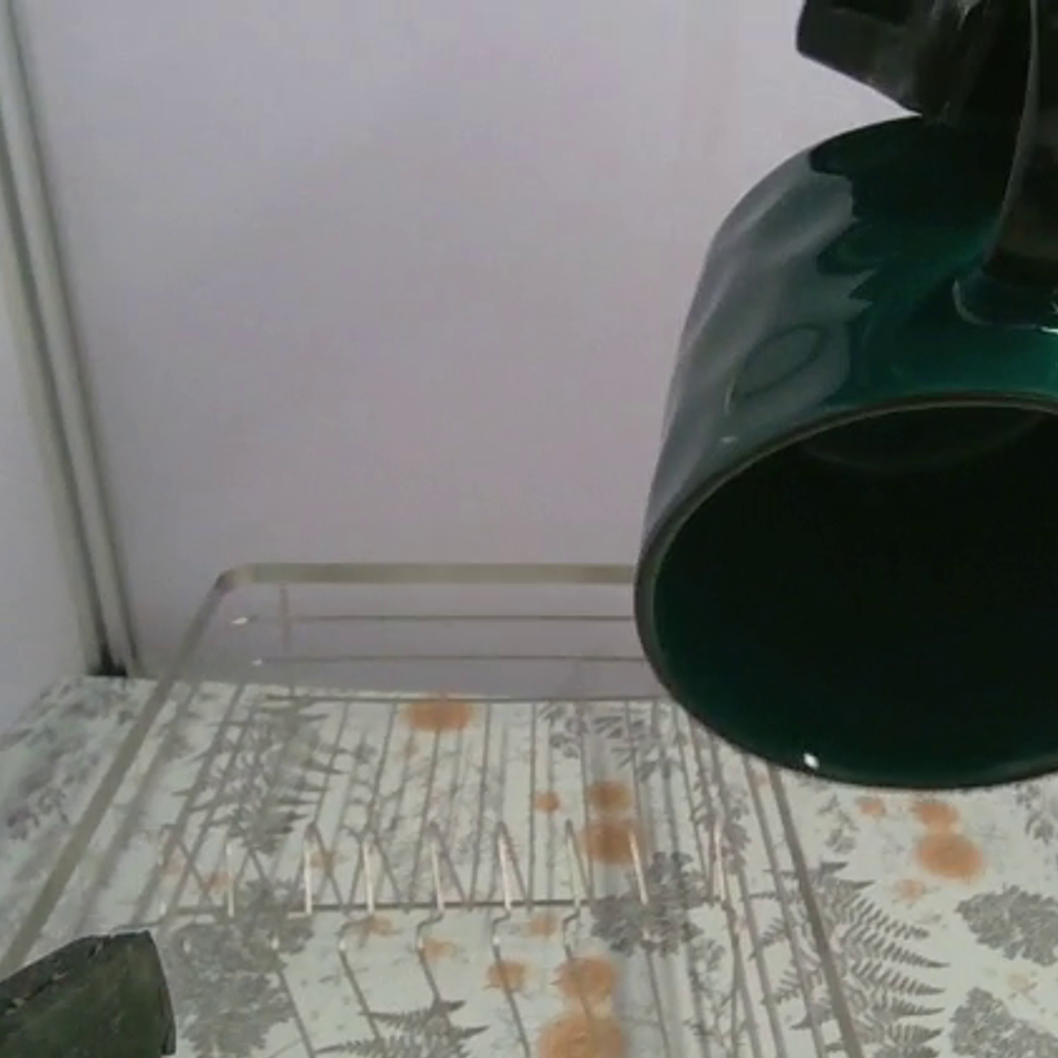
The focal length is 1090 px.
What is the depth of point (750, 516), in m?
0.205
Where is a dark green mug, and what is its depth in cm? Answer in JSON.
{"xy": [948, 596], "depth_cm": 20.1}
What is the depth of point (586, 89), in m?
0.641
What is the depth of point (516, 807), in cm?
65.7
